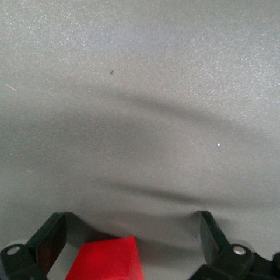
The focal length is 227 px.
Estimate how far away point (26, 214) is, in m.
0.148
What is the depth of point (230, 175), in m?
0.140
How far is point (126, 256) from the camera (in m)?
0.131
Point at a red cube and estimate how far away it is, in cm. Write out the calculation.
Location: (106, 261)
Endpoints: (76, 258), (139, 258)
Apparent span = 139 - 76 = 63 px
Physical span ~ 3.8 cm
Depth = focal length * physical span / apparent span = 227 * 3.8 / 63 = 13.7 cm
